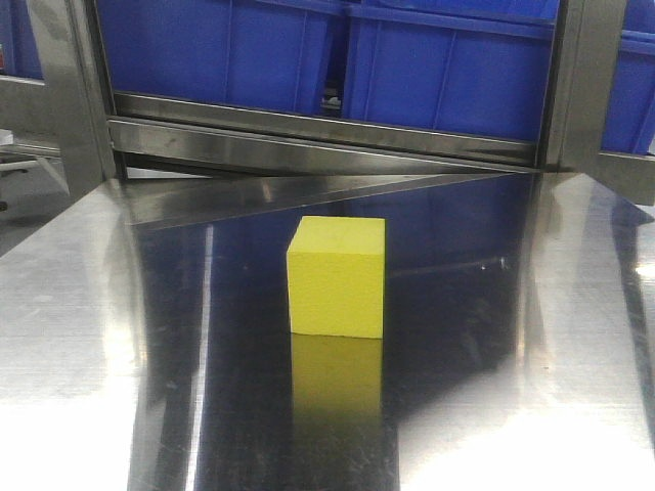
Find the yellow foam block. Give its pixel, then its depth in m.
(336, 264), 0.307 m
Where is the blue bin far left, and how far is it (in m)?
(20, 58), 0.713 m
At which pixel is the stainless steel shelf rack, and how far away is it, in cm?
(199, 186), 68.0 cm
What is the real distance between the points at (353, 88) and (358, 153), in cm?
9.6
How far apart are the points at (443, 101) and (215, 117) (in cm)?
31.7
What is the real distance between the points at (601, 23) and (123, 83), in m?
0.632
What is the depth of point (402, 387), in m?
0.284
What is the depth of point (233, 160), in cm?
66.2
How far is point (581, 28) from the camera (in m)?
0.601
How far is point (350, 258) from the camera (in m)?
0.306
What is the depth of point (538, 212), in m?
0.695
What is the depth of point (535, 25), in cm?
67.5
